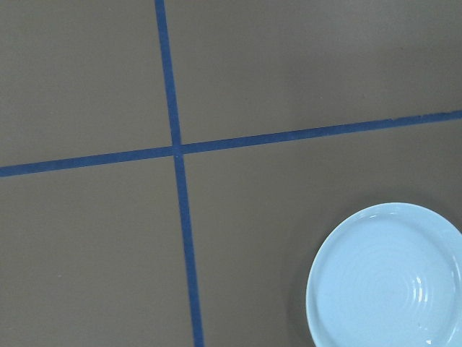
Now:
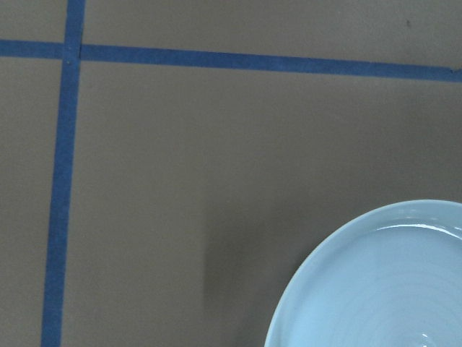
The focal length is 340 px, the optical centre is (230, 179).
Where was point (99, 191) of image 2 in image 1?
[206, 225]
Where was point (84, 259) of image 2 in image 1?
[205, 262]
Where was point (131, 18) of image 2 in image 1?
[206, 125]
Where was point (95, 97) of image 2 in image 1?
[195, 173]
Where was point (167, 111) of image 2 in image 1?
[235, 175]
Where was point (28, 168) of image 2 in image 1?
[167, 218]
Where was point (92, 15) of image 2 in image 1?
[184, 127]
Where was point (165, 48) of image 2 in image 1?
[228, 138]
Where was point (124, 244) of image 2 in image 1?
[224, 252]
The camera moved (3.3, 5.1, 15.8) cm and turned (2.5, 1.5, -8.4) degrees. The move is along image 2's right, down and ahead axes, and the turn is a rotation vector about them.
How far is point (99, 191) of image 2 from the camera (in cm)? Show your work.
Match in image 1: (206, 225)
Lens distortion: small
Without the rotation = (206, 225) rotated by (-2.5, -1.5, 8.4) degrees = (189, 236)
Parallax in x = 189 - 99 = 90 px
Pixels from centre = 189 - 230 = -41 px
Depth = (focal length * move right - pixels from centre * move ahead) / parallax = (340 * 3.3 - (-41) * 15.8) / 90 = (1122 - (-647.8)) / 90 = 1769.8 / 90 = 19.7 cm
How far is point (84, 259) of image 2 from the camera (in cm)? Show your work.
Match in image 1: (205, 262)
Lens distortion: small
Without the rotation = (205, 262) rotated by (-2.5, -1.5, 8.4) degrees = (183, 273)
Parallax in x = 183 - 84 = 99 px
Pixels from centre = 183 - 230 = -47 px
Depth = (focal length * move right - pixels from centre * move ahead) / parallax = (340 * 3.3 - (-47) * 15.8) / 99 = (1122 - (-742.6)) / 99 = 1864.6 / 99 = 18.8 cm
